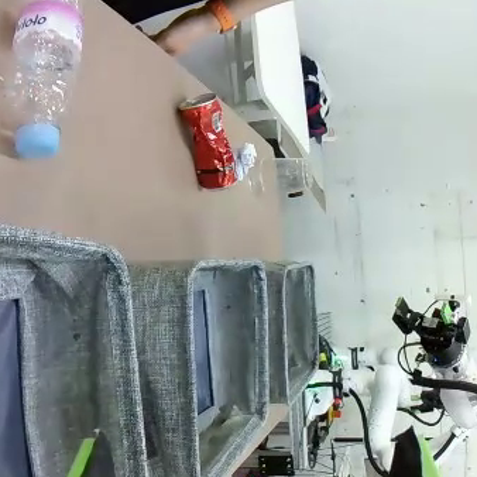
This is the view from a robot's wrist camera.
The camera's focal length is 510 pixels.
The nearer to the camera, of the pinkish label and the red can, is the pinkish label.
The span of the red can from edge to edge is 5 cm.
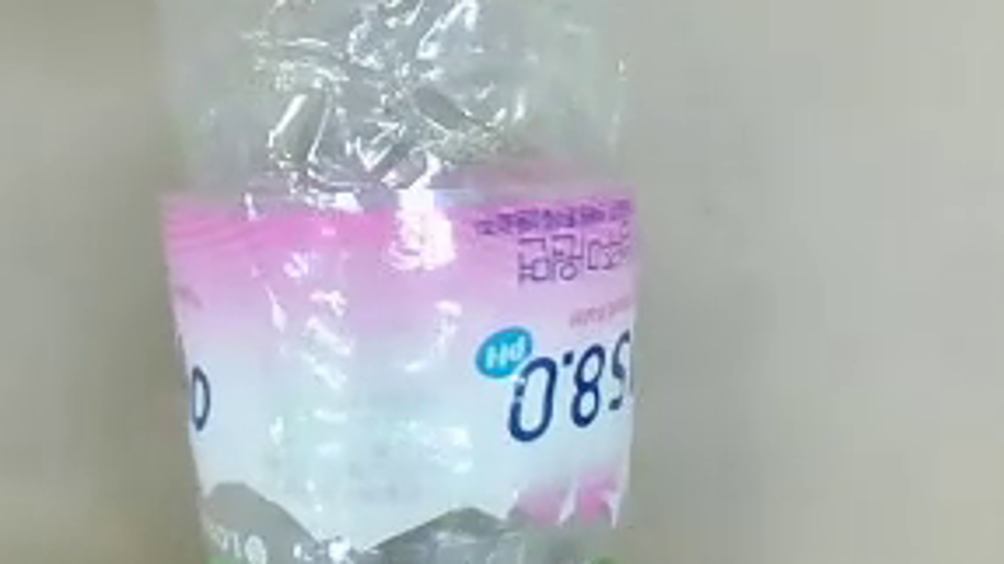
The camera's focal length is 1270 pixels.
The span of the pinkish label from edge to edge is 4 cm.
